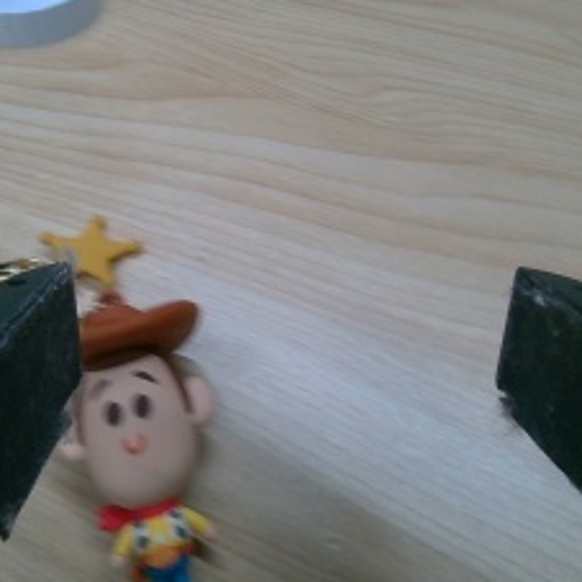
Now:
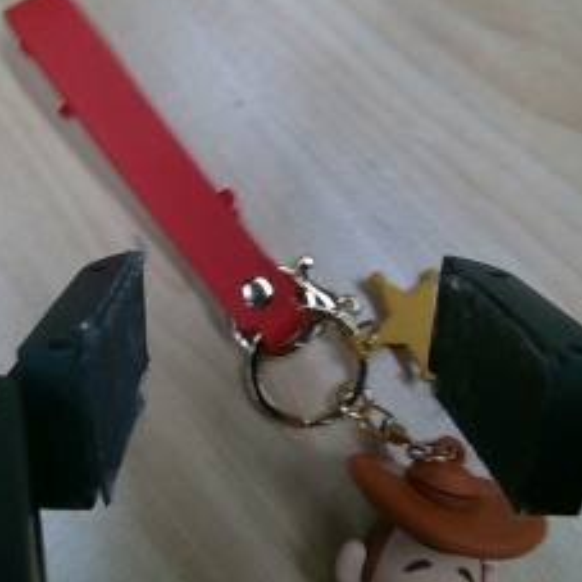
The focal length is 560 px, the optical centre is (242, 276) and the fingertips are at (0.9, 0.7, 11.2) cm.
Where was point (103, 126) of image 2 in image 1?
out of view
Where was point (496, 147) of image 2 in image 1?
[122, 129]
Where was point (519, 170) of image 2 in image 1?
[145, 135]
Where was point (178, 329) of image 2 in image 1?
out of view
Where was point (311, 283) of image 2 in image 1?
out of view
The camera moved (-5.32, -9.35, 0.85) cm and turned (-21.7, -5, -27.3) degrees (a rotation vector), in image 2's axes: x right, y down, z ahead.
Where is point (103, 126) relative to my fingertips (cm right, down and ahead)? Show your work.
In image 1: out of view, so can't triangulate
Depth ≈ 14.0 cm
Right of the camera = (x - centre x) * depth / focal length = (103 - 242) * 14.0 / 560 = -3.5 cm
Down from the camera = (y - centre y) * depth / focal length = (126 - 276) * 14.0 / 560 = -3.8 cm
From the fingertips = (right, down, depth) - fingertips = (-3.5, -3.8, 14.0) - (0.9, 0.7, 11.2) = (-4.4, -4.5, 2.8) cm
Would the fingertips close on that exact spot? no
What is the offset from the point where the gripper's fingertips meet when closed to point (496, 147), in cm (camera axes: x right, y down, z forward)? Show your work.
In image 1: (122, 129)
Lens distortion: small
Without the rotation = (122, 129) rotated by (21.7, 5, 27.3) degrees = (305, -164)
Disparity in y = -164 - 147 = -311 px
Pixels from centre = -164 - 276 = -440 px
Depth = (focal length * move down - pixels from centre * move ahead) / disparity = (560 * (-9.35) - (-440) * 0.85) / (-311) = (-5236 - (-374)) / (-311) = -4862 / (-311) = 15.6 cm
Right of the camera = (x - centre x) * depth / focal length = (496 - 242) * 15.6 / 560 = 7.1 cm
Down from the camera = (y - centre y) * depth / focal length = (147 - 276) * 15.6 / 560 = -3.6 cm
From the fingertips = (right, down, depth) - fingertips = (7.1, -3.6, 15.6) - (0.9, 0.7, 11.2) = (6.2, -4.3, 4.4) cm
Would the fingertips close on that exact spot? no
